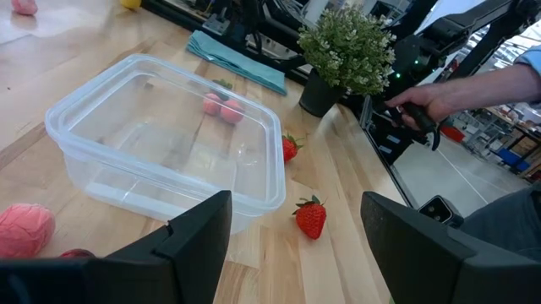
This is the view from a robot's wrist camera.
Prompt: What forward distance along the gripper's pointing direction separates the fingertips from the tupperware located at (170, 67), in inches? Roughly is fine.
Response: 9 inches

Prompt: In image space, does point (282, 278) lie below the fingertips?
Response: yes

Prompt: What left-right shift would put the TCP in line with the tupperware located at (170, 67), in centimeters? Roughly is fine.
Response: left: 13 centimeters

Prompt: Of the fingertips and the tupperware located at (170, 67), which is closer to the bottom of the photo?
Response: the fingertips

